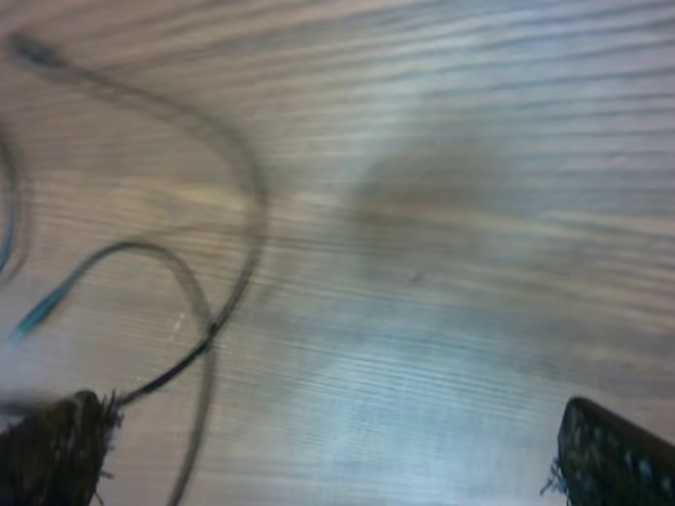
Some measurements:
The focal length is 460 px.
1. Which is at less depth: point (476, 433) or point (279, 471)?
point (476, 433)
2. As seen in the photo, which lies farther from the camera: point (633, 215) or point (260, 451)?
point (260, 451)
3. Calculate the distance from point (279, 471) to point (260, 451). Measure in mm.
17
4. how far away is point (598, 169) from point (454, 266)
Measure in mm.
80
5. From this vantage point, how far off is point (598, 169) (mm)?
208
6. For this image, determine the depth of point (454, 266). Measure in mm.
235
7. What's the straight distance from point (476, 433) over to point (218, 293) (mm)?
168
